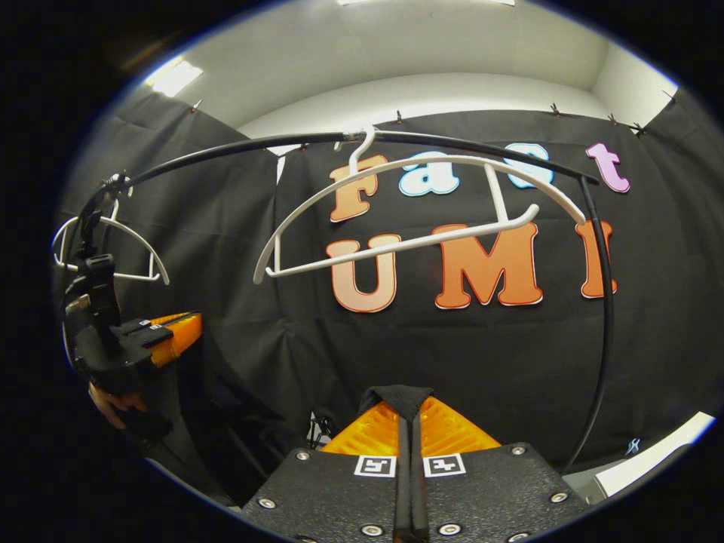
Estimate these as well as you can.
is the surface at (297, 312) nearer to camera compared to the surface at (554, 278)
Answer: No
is the surface at (260, 175) nearer to camera compared to the surface at (256, 400)
Answer: No
is the surface at (498, 400) nearer to camera compared to the surface at (290, 324)
Answer: Yes
Length of the straight line joining the surface at (290, 324) and the surface at (256, 400)?
Answer: 0.436m
How far is the surface at (458, 200) from me, looking through this camera?
Answer: 0.823m
Estimate the real-world distance between the surface at (458, 200) and the surface at (260, 175).
Answer: 1.010m
